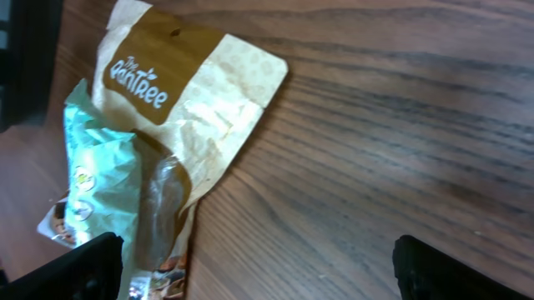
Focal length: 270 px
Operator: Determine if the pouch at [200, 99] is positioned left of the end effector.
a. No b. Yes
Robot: b.
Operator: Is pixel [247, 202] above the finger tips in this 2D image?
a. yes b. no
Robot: a.
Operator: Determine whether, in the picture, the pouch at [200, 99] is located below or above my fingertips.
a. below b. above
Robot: b.
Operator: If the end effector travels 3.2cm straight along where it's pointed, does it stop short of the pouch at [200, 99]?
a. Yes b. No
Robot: a.
